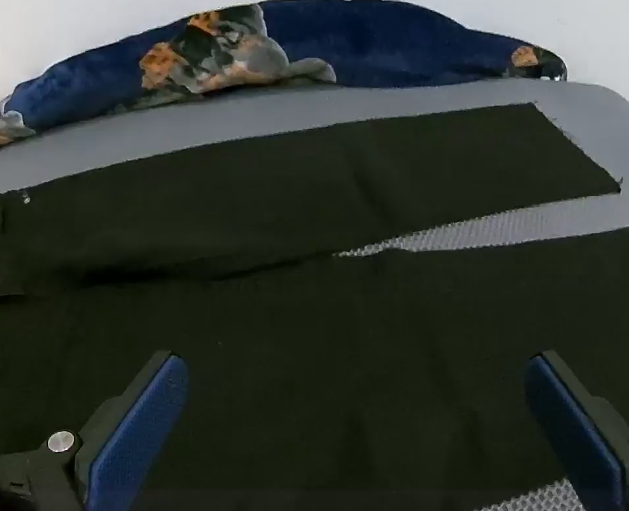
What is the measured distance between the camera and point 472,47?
505 millimetres

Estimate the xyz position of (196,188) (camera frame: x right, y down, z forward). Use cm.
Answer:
(-12.0, -6.6, 39.3)

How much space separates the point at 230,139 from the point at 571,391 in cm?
44.8

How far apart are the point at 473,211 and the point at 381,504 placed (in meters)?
0.253

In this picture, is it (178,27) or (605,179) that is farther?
(178,27)

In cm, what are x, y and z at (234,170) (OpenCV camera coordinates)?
(-8.4, -8.8, 41.1)

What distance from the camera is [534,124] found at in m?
0.429

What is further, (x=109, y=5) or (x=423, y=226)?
(x=109, y=5)

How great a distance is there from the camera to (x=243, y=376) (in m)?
0.249

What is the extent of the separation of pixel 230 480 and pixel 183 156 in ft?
1.171

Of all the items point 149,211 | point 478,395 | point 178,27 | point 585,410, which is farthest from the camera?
point 178,27

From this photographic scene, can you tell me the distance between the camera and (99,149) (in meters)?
0.500

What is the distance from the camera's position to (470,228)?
321 mm

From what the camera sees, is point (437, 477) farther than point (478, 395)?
No

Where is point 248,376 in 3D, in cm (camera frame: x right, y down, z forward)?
(-4.3, 7.7, 24.9)

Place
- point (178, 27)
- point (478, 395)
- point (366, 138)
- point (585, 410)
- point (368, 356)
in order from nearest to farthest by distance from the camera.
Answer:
point (585, 410) < point (478, 395) < point (368, 356) < point (366, 138) < point (178, 27)

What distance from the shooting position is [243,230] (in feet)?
1.109

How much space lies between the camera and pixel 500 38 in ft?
1.677

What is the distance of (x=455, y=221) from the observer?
0.328 m

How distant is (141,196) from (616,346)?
0.445 m

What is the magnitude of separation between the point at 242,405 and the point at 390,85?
0.460 metres

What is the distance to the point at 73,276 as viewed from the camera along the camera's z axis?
316 mm

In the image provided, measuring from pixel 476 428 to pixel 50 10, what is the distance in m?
0.838
